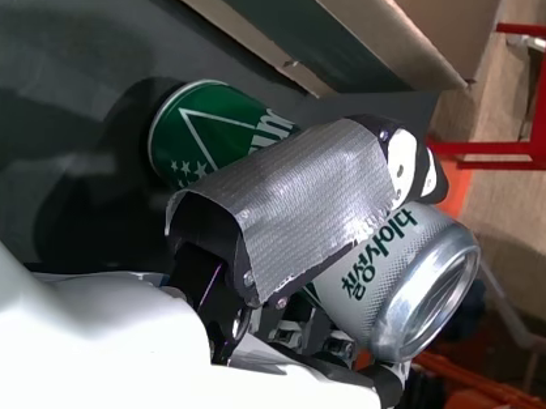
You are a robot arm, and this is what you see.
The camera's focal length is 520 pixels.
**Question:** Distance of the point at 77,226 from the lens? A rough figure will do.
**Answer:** The point at 77,226 lies at roughly 213 millimetres from the camera.

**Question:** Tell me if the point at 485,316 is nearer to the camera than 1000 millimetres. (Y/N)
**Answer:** N

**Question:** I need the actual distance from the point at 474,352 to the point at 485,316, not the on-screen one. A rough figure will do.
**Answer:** In the real scene, the point at 474,352 and the point at 485,316 are separated by 120 millimetres, point to point.

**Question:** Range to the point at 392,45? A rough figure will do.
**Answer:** From where the picture was taken, the point at 392,45 is about 212 millimetres away.

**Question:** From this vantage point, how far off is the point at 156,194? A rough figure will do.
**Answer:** In this image, the depth of the point at 156,194 is roughly 232 millimetres.

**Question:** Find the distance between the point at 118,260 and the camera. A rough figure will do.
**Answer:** From the lens, the point at 118,260 is about 225 millimetres away.

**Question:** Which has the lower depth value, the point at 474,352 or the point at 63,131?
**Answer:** Of the point at 474,352 and the point at 63,131, nearest the camera position is the point at 63,131.

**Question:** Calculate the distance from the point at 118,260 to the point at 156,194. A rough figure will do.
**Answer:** From the point at 118,260 to the point at 156,194 it is 33 millimetres.

